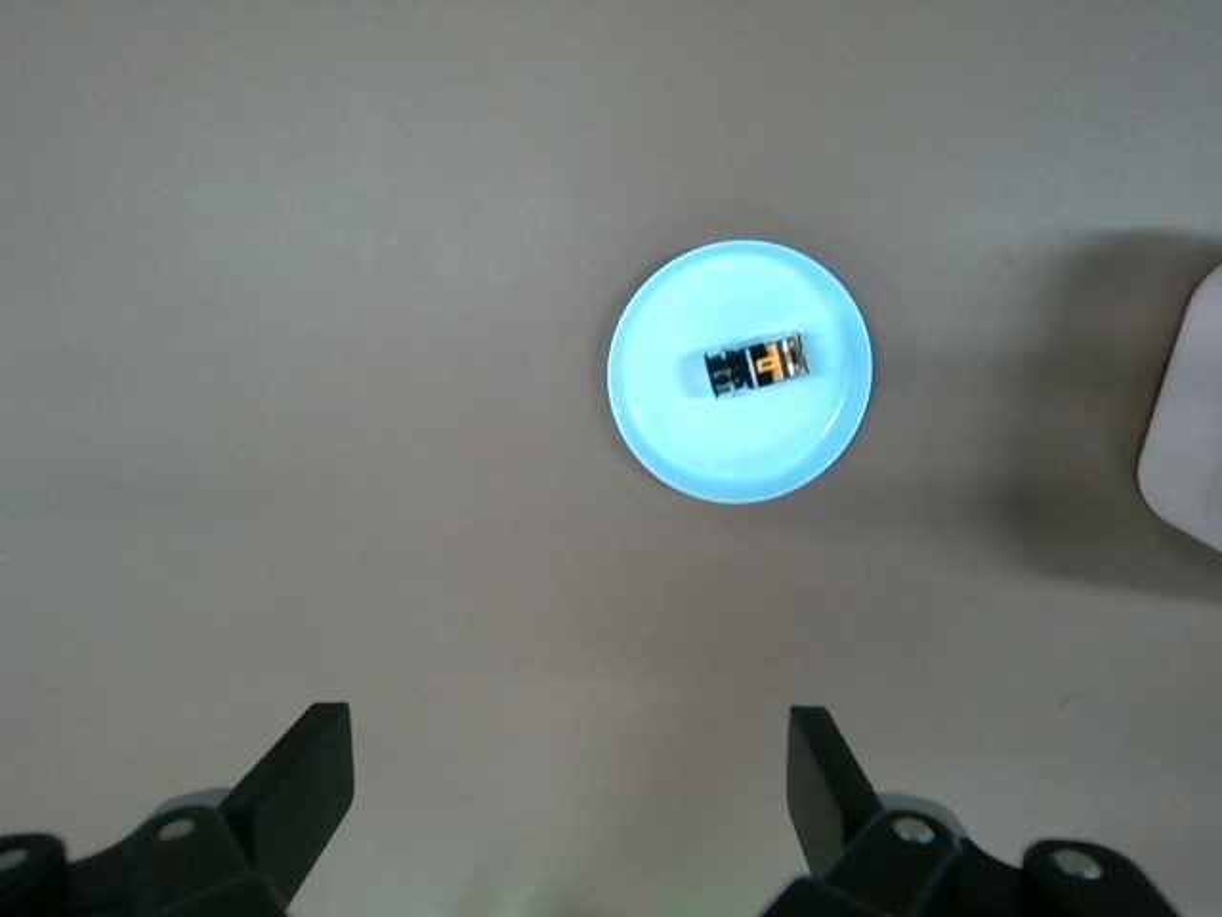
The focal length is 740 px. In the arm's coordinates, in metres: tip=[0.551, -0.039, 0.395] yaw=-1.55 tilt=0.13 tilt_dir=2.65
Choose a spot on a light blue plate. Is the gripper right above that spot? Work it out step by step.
Light blue plate: pixel (749, 447)
Spot straight below the gripper: (635, 448)
Error right in the picture ≈ 0.083 m
Error up in the picture ≈ -0.003 m
Picture right, in the arm's axes = (cos(yaw), sin(yaw)) = (cos(-1.55), sin(-1.55)) = (0.021, -1.000)
Picture up, in the arm's axes = (-sin(yaw), cos(yaw)) = (1.000, 0.021)
Move = error right × picture right + error up × picture up = 0.083 × (0.021, -1.000) + (-0.003) × (1.000, 0.021) = (-0.001, -0.083) m
Target = tip + move = (0.551, -0.039) + (-0.001, -0.083) = (0.550, -0.122) m
Distance to move = √((-0.001)² + (-0.083)²) = 0.083 m
Lined up (within 0.02 m)? 0.083 ≥ 0.02, so no
